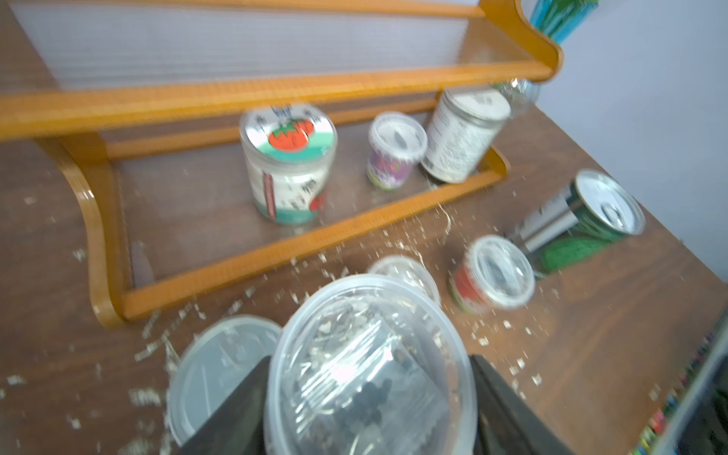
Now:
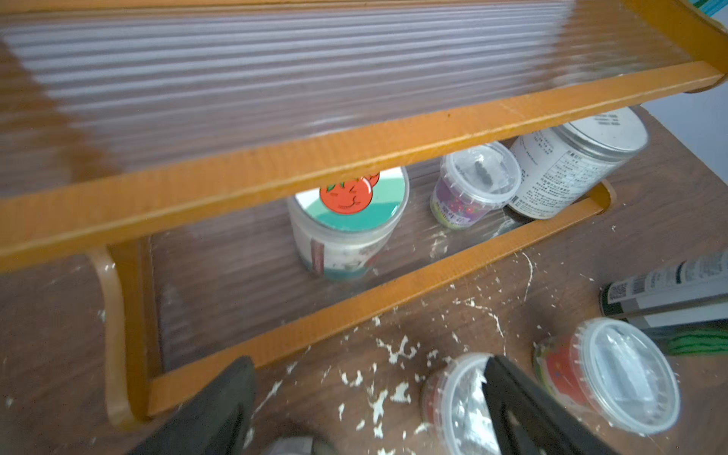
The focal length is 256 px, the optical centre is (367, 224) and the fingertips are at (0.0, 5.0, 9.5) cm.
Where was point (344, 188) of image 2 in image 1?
[286, 136]
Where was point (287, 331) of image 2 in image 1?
[245, 258]
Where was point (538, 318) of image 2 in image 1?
[453, 255]
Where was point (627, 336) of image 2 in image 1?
[503, 248]
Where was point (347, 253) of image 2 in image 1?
[291, 187]
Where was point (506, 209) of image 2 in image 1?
[428, 176]
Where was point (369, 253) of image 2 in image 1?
[310, 191]
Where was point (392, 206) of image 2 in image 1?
[323, 148]
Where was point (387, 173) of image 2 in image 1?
[320, 128]
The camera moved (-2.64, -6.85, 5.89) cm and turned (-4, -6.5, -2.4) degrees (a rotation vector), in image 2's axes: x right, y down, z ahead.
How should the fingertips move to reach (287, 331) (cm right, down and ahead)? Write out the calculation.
Same point in image 1: (245, 258)
Lens distortion: small
Corrected for the turn = (245, 258) rotated by (4, 6.5, 2.4) degrees = (279, 235)
Disparity in y = 235 - 331 = -96 px
Pixels from centre = 235 - 224 = 11 px
Depth = (focal length × move down - pixels from centre × move ahead) / disparity = (256 × (-6.85) - 11 × 5.89) / (-96) = (-1753.6 - 64.79) / (-96) = -1818.39 / (-96) = 18.9 cm
Right of the camera ≈ -5.9 cm
Down from the camera ≈ 7.4 cm
Offset = (right, down, depth) - fingertips = (-5.9, 7.4, 18.9) - (0.0, 5.0, 9.5) = (-5.9, 2.4, 9.4) cm
Between the fingers? no
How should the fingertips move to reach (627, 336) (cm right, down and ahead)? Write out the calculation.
Same point in image 1: (503, 248)
Lens distortion: small
Corrected for the turn = (503, 248) rotated by (4, 6.5, 2.4) degrees = (541, 238)
Disparity in y = 238 - 336 = -98 px
Pixels from centre = 238 - 224 = 14 px
Depth = (focal length × move down - pixels from centre × move ahead) / disparity = (256 × (-6.85) - 14 × 5.89) / (-98) = (-1753.6 - 82.46) / (-98) = -1836.06 / (-98) = 18.7 cm
Right of the camera ≈ 19.1 cm
Down from the camera ≈ 7.7 cm
Offset = (right, down, depth) - fingertips = (19.1, 7.7, 18.7) - (0.0, 5.0, 9.5) = (19.1, 2.7, 9.2) cm
Between the fingers? no
